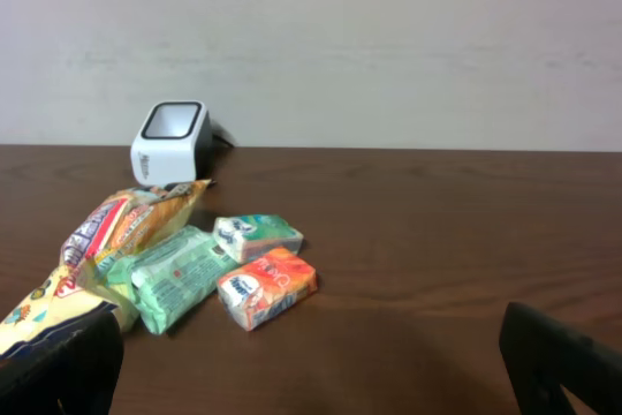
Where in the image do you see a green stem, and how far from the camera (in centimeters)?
I can't answer that: there isn't a green stem in the photo.
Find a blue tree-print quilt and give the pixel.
I can't find the blue tree-print quilt in this picture.
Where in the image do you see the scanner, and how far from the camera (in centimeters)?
(x=168, y=141), 49.0 cm
